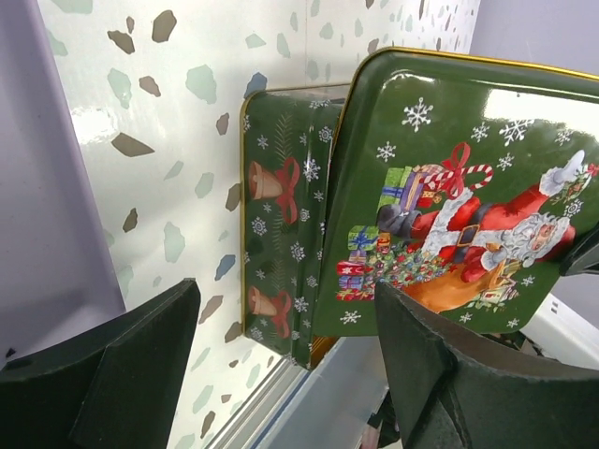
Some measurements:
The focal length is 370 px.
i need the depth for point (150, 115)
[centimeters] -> Looks like 14.5 centimeters.
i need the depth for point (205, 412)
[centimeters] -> Looks like 24.5 centimeters.
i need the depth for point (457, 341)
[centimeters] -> Looks like 8.4 centimeters.
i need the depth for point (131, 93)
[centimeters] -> Looks like 13.6 centimeters.
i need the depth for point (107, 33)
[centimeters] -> Looks like 12.2 centimeters.
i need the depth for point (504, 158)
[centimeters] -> Looks like 17.5 centimeters.
